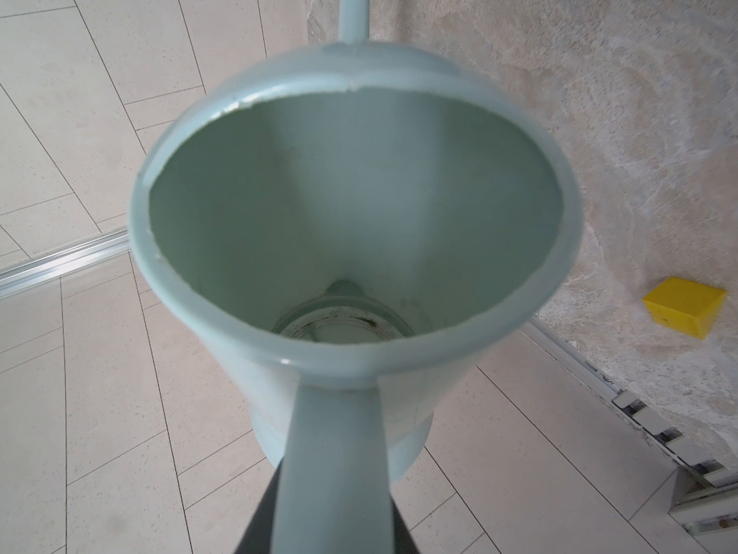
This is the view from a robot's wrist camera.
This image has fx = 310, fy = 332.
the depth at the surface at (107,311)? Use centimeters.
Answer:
That's 45.4cm.
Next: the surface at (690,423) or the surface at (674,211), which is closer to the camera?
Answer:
Looks like the surface at (674,211).
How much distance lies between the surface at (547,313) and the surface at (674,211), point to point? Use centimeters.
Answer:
Close to 14.1cm.
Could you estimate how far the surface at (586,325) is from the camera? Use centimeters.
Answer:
Somewhere near 33.2cm.
